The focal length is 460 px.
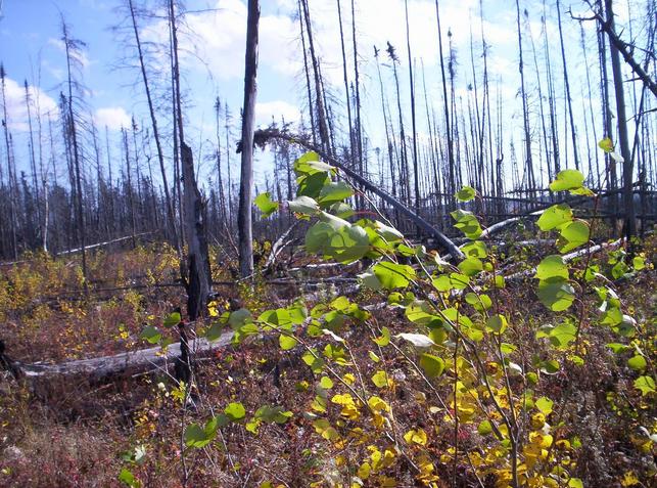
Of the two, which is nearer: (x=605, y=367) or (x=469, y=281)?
(x=469, y=281)

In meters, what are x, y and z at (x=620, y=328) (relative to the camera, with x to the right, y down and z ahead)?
(0.68, 0.20, 1.07)

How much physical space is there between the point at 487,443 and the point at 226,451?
114 cm

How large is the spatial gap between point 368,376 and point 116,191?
38.7 m

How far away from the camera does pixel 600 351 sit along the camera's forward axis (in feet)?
8.42

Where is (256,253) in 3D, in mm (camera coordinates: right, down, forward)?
(-1259, 162, 8117)

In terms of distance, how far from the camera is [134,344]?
5801 mm

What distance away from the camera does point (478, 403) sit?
138 centimetres

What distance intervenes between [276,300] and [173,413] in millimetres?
1588

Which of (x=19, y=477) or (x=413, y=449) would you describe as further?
(x=19, y=477)

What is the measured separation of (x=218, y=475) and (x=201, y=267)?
3.94 meters

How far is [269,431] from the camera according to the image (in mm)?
2777

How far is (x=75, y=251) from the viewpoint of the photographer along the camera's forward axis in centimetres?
1950

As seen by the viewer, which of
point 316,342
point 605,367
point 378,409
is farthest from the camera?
point 316,342

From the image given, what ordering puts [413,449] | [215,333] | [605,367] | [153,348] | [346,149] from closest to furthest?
1. [215,333]
2. [413,449]
3. [605,367]
4. [153,348]
5. [346,149]

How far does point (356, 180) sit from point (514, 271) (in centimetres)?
275

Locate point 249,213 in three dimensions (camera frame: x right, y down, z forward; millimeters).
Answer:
(-1237, -482, 7250)

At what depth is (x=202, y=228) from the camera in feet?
19.0

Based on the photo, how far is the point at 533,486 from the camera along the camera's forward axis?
3.99ft

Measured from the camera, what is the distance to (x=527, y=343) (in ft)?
8.33

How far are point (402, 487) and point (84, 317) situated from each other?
769cm

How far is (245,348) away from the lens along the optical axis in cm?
401

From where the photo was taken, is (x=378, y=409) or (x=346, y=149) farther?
(x=346, y=149)
